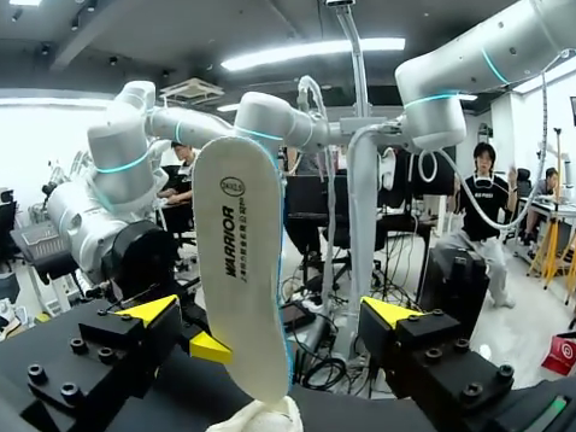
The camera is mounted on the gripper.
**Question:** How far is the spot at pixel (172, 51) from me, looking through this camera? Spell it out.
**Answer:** three hundred fifty-two centimetres

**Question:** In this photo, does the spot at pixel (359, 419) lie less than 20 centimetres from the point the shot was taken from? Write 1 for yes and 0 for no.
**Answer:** 0

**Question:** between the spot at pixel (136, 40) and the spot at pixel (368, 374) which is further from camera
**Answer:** the spot at pixel (136, 40)

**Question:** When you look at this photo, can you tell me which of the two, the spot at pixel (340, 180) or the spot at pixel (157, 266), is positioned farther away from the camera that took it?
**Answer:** the spot at pixel (340, 180)

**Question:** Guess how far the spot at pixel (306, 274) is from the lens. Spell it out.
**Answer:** one hundred fifty-five centimetres

